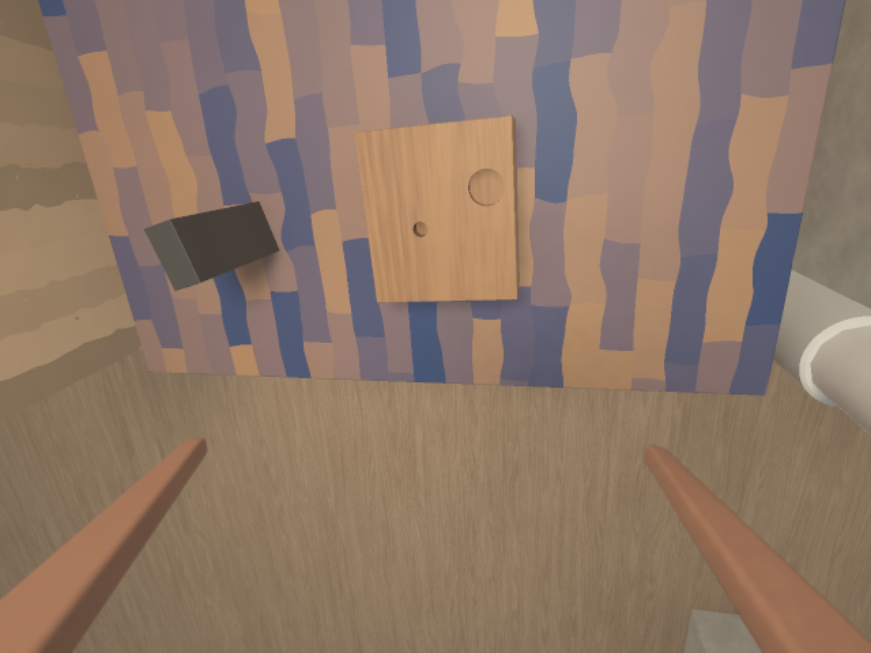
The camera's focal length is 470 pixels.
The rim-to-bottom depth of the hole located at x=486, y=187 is 1 centimeter.
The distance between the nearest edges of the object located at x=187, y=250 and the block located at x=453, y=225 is 13 centimeters.
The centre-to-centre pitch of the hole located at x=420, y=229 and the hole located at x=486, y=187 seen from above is 7 centimeters.
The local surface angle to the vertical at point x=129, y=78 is 90°.
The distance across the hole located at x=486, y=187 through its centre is 3 centimeters.
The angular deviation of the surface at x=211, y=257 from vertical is 0°.
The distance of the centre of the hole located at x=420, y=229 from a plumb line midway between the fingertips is 8 centimeters.
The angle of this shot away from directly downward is 24°.
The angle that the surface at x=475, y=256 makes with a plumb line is 90°.
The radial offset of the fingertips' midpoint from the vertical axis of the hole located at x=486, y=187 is 4 centimeters.
